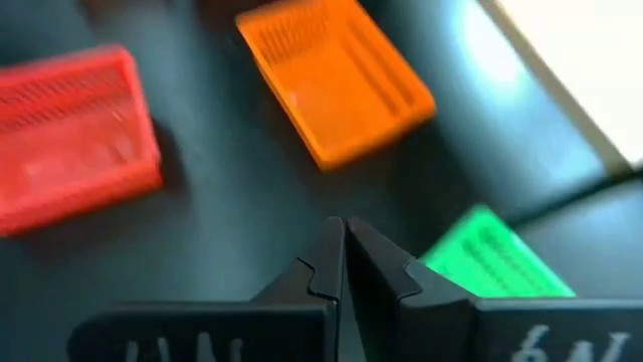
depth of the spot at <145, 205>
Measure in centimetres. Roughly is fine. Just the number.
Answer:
28
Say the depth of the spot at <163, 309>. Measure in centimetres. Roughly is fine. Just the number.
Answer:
4
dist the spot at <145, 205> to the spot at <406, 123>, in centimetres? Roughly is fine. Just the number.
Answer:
24
